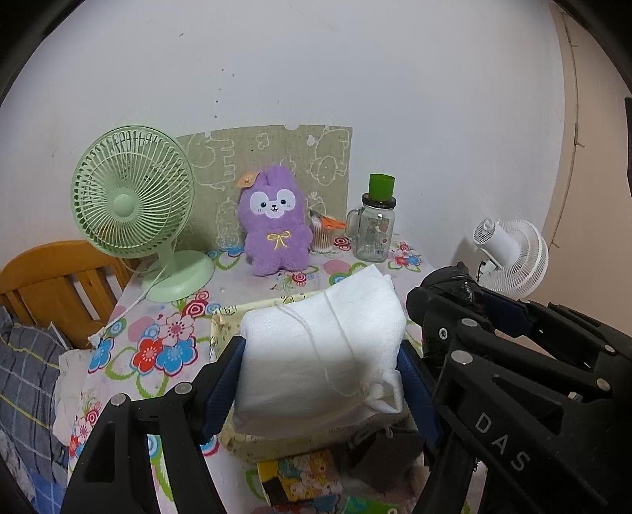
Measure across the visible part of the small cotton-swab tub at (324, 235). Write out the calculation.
Actual size ~ 9.0 cm
Opposite edges: (314, 252), (328, 216)
Apparent size = sqrt((328 - 314)**2 + (252 - 216)**2) = 39 px
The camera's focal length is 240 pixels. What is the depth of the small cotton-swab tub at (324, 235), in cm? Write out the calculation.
Depth = focal length * actual size / apparent size = 240 * 9.0 / 39 = 55.4 cm
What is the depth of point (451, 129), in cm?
52.0
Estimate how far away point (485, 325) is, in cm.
8.0
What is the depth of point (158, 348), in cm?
31.2
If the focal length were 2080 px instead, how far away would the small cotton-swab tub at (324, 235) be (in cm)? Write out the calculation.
Depth = focal length * actual size / apparent size = 2080 * 9.0 / 39 = 480.0 cm
